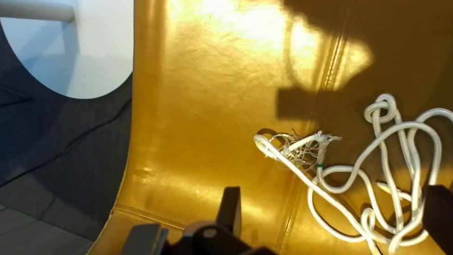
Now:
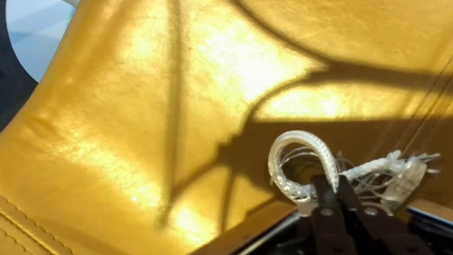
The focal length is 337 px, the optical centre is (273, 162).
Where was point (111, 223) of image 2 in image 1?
[192, 206]
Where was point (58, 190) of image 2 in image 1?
[162, 199]
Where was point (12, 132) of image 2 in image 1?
[129, 179]
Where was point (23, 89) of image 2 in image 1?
[56, 105]
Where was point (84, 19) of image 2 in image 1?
[137, 114]
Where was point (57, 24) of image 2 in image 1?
[55, 40]
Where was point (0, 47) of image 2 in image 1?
[20, 75]
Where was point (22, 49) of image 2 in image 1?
[38, 71]
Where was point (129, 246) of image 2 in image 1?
[204, 213]
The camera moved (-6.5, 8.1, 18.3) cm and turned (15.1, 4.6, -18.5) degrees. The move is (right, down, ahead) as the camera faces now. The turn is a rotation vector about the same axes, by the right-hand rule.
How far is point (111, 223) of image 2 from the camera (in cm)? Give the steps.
In image 1: (192, 206)
Lens distortion: small
With the camera's turn undone = (192, 206) rotated by (-15.1, -4.6, 18.5) degrees = (131, 266)
Shift in y = 266 - 223 = 43 px
Pixels from centre = 266 - 162 = 104 px
Depth = (focal length * move down - pixels from centre * move ahead) / shift = (337 * 8.1 - 104 * 18.3) / 43 = (2729.7 - 1903.2) / 43 = 826.5 / 43 = 19.2 cm
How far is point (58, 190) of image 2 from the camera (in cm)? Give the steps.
In image 1: (162, 199)
Lens distortion: small
With the camera's turn undone = (162, 199) rotated by (-15.1, -4.6, 18.5) degrees = (103, 249)
Shift in y = 249 - 190 = 59 px
Pixels from centre = 249 - 162 = 87 px
Depth = (focal length * move down - pixels from centre * move ahead) / shift = (337 * 8.1 - 87 * 18.3) / 59 = (2729.7 - 1592.1) / 59 = 1137.6 / 59 = 19.3 cm
